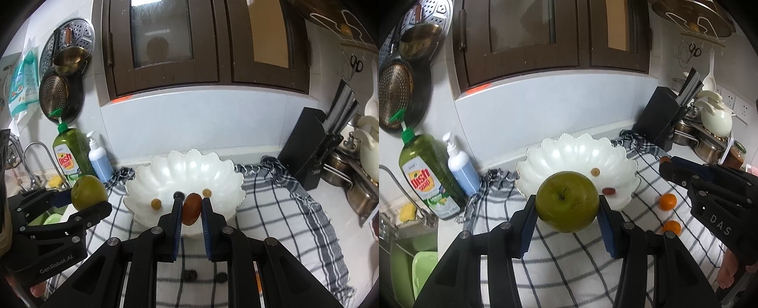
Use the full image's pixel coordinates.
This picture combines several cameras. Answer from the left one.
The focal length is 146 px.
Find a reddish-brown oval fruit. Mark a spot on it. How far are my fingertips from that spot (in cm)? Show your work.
Where the fingertips would meet: pixel (193, 203), depth ≈ 12.9 cm
Reddish-brown oval fruit: pixel (191, 209), depth ≈ 11.8 cm
Forward = object depth - fingertip depth = 11.8 - 12.9 = -1.1 cm
Right of the fingertips ≈ -0.1 cm
Down from the fingertips ≈ 0.2 cm
Total distance = √(forward² + right² + down²) = √((-1.1)² + (-0.1)² + 0.2²) = 1.1 cm
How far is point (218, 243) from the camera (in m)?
0.07
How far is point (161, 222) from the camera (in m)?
0.09
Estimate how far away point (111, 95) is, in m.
0.40
